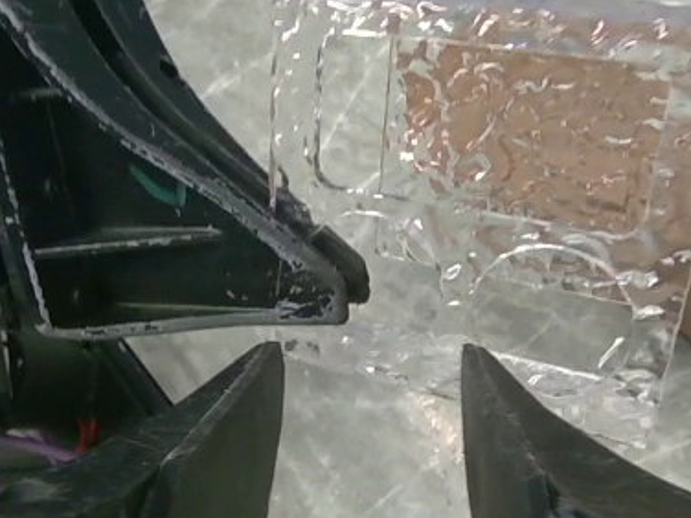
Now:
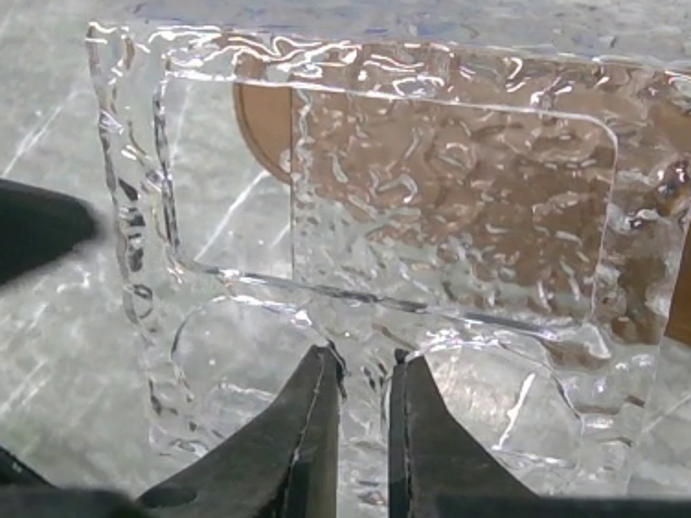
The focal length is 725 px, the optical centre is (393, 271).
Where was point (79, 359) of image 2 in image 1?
hidden
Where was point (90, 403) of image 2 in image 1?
hidden
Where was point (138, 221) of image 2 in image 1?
moved
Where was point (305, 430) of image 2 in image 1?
on the gripper
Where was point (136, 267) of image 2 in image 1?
moved
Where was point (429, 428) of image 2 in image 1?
on the gripper
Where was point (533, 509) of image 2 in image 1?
on the gripper
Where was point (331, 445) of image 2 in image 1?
on the gripper
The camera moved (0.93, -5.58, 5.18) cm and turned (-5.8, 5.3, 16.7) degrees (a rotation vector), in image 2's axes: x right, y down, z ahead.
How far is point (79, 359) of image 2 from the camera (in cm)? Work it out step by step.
In image 1: hidden, so can't triangulate
Estimated depth ≈ 40.8 cm
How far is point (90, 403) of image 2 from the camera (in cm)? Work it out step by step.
In image 1: hidden, so can't triangulate
Estimated depth ≈ 40.6 cm
